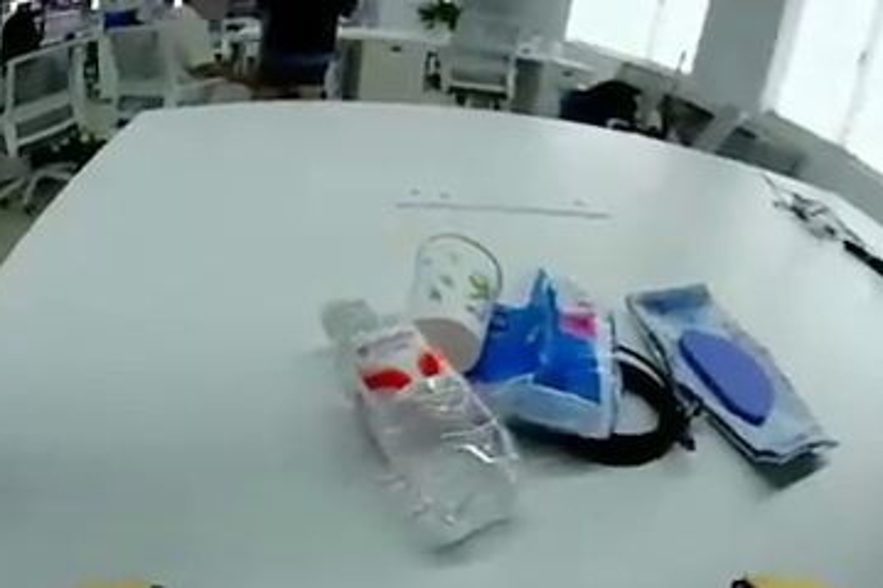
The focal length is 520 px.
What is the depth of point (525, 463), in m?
0.306
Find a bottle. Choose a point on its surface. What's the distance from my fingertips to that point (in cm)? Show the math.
Where the fingertips would meet: pixel (422, 572), depth ~ 12.4 cm
Bottle: pixel (448, 451), depth ~ 27.3 cm
Forward = object depth - fingertip depth = 27.3 - 12.4 = 14.9 cm
Right of the fingertips ~ 1.1 cm
Down from the fingertips ~ -0.8 cm
Total distance = sqrt(forward**2 + right**2 + down**2) = sqrt(14.9**2 + 1.1**2 + (-0.8)**2) = 15.0 cm
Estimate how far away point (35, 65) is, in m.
1.724
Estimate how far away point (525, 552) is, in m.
0.259
